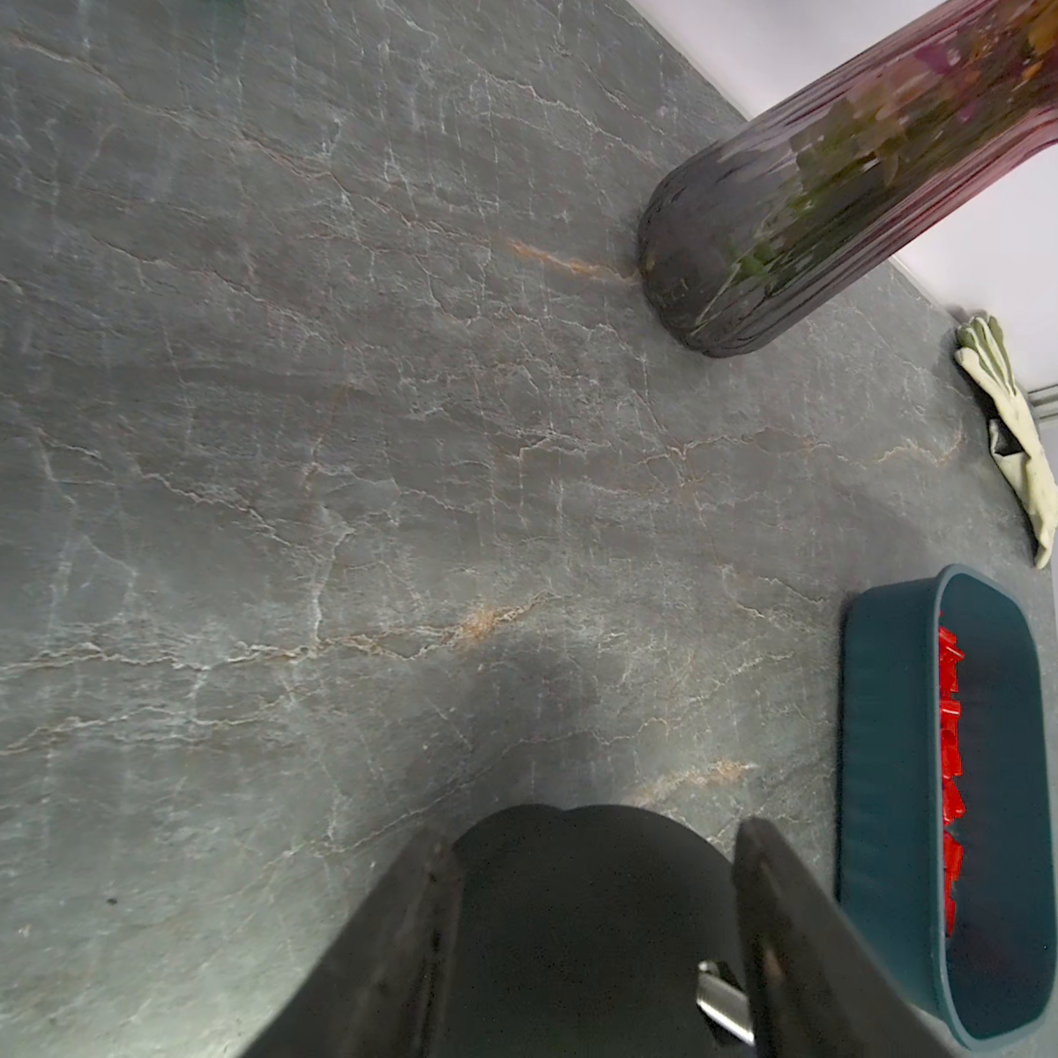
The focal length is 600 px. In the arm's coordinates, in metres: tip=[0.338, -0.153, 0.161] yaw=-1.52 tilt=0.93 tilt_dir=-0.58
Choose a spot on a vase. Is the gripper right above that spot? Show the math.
Vase: pixel (797, 204)
Where the gripper would land: (329, 760)
Error right in the picture ≈ 0.158 m
Error up in the picture ≈ 0.223 m
Picture right, in the arm's axes = (cos(yaw), sin(yaw)) = (cos(-1.52), sin(-1.52)) = (0.051, -0.999)
Picture up, in the arm's axes = (-sin(yaw), cos(yaw)) = (0.999, 0.051)
Move = error right * picture right + error up * picture up = 0.158 * (0.051, -0.999) + 0.223 * (0.999, 0.051) = (0.231, -0.146) m
New position = tip + move = (0.338, -0.153) + (0.231, -0.146) = (0.569, -0.299) m
Length of the move = sqrt(0.231^2 + (-0.146)^2) = 0.273 m
Lined up (within 0.02 m)? 0.273 >= 0.02, so no
